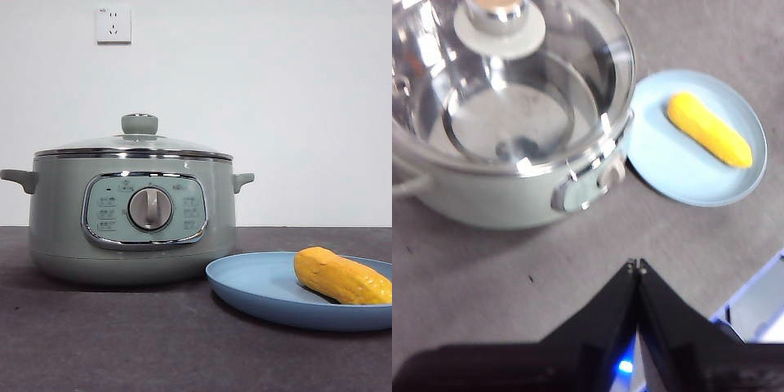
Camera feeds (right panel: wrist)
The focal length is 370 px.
**Please, the length of the corn @ (x=708, y=127)?**
13.7cm

**Please estimate how far the steamer @ (x=493, y=197) lies from the lid @ (x=533, y=98).**
17.2cm

**width of the corn @ (x=708, y=127)?**
4.1cm

**depth check: the steamer @ (x=493, y=197) vs the corn @ (x=708, y=127), which is farther**
the corn

**I'd like the distance from the camera to the lid @ (x=533, y=98).**
43.7cm

